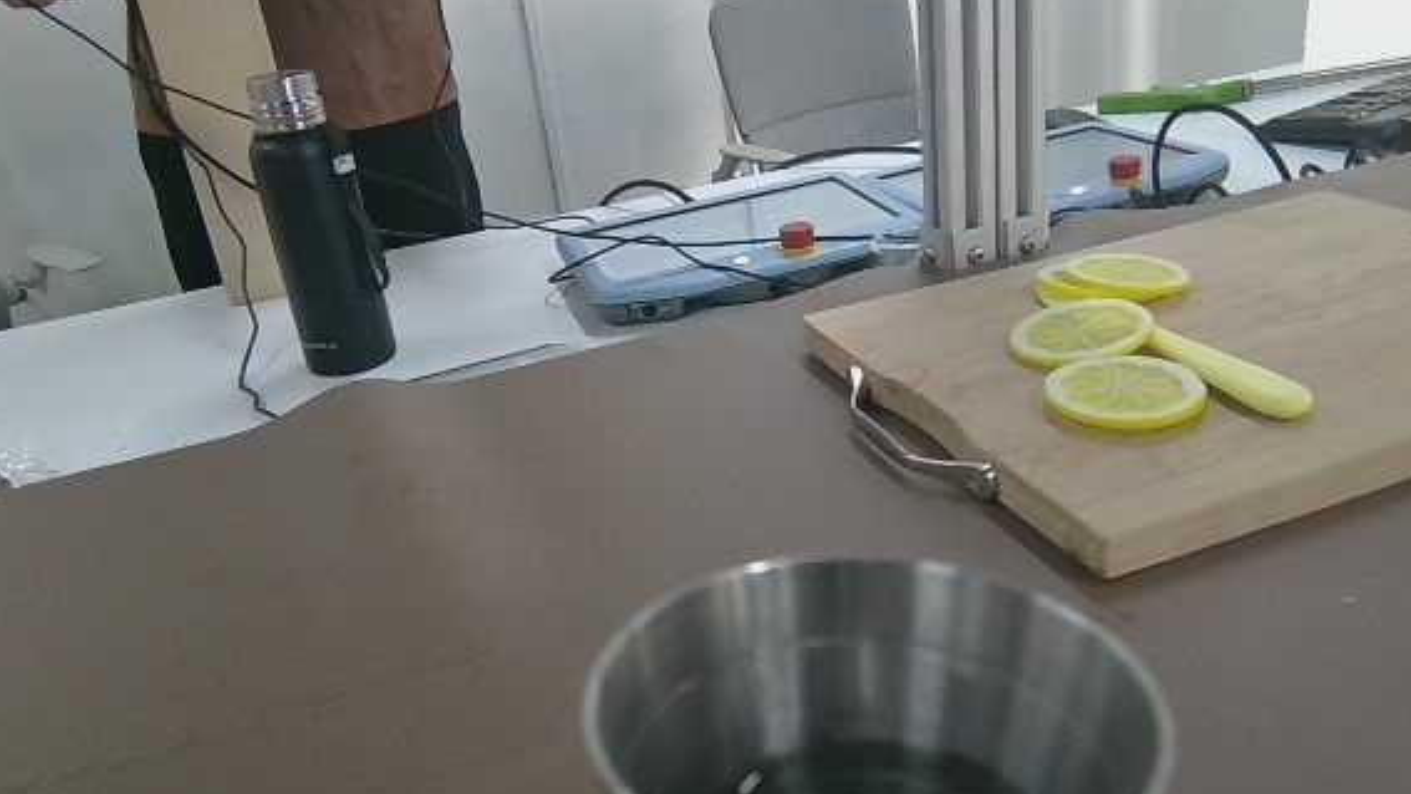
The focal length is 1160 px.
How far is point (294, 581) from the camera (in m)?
0.425
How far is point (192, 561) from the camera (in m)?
0.448
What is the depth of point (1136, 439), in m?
0.415
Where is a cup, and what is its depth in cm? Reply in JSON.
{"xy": [879, 772], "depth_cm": 21.5}
